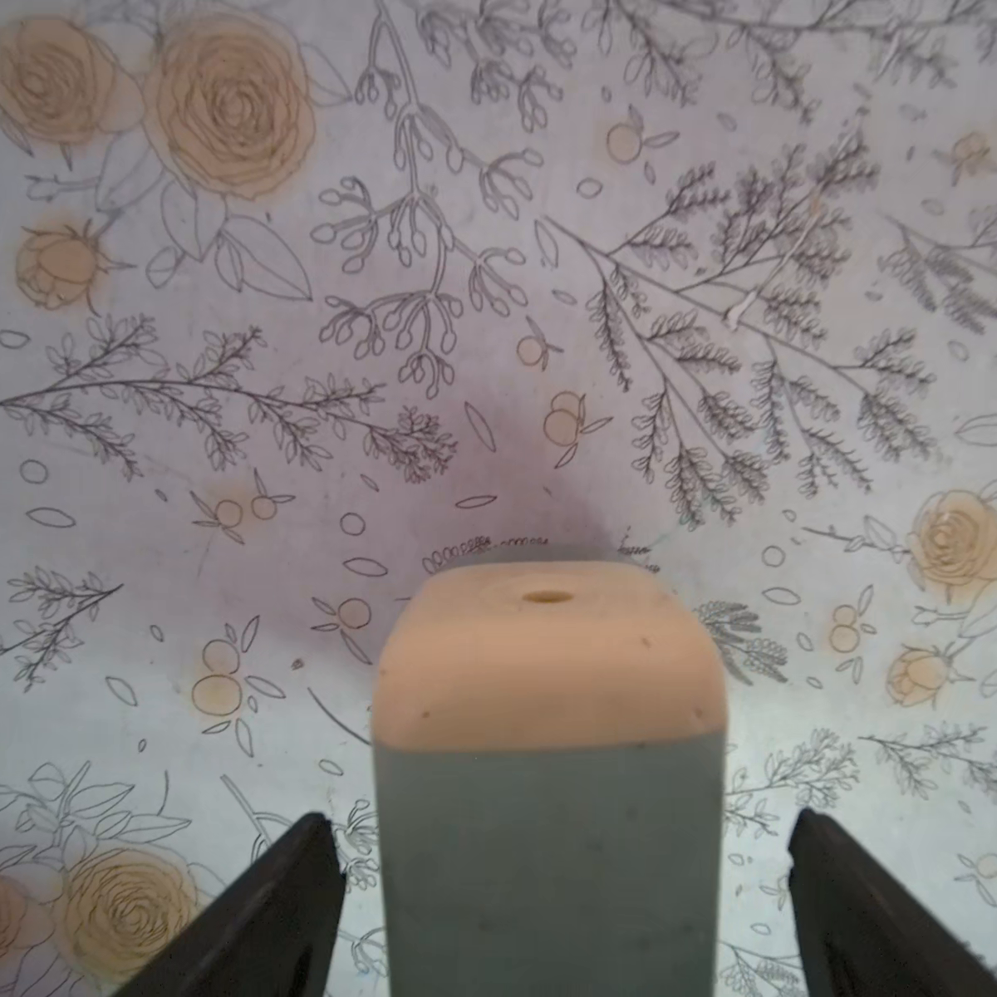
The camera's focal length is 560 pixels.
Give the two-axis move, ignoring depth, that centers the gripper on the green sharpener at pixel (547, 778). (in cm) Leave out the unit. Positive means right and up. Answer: (-0.3, 2.3)
